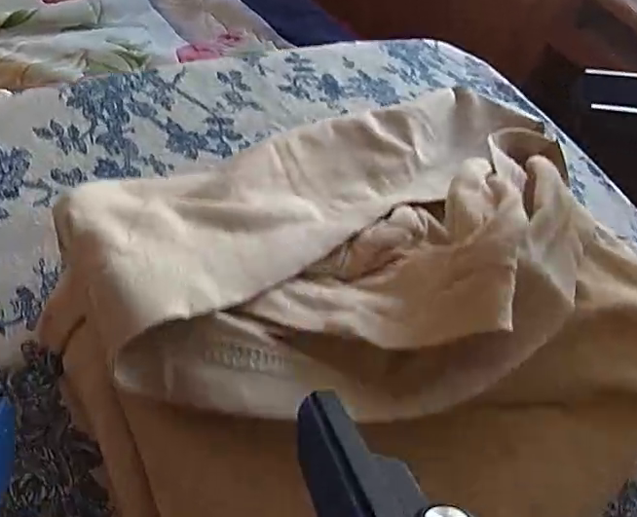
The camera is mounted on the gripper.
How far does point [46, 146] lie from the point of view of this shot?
The camera is 23.0 centimeters from point [46, 146].
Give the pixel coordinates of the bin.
I can't see the bin here.
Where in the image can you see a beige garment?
[376, 285]
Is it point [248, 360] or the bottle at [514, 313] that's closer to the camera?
I don't see any bottle in this image.
